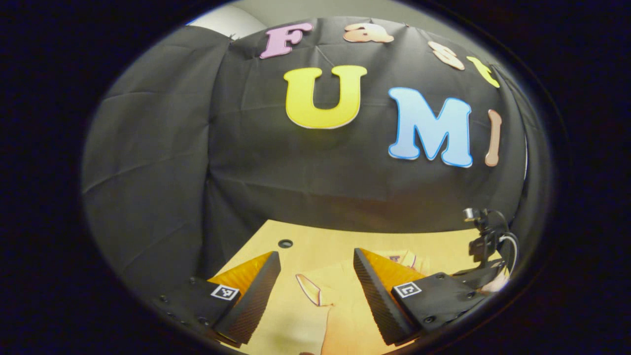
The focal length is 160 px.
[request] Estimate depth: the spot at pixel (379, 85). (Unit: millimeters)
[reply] 489
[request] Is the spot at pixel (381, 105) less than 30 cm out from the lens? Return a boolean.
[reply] false
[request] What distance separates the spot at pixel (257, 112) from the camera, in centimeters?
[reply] 62.2
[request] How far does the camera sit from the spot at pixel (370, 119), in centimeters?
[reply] 53.5
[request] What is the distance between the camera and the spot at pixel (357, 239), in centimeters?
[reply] 58.6
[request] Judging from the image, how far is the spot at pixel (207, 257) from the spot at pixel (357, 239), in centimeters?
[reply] 94.8
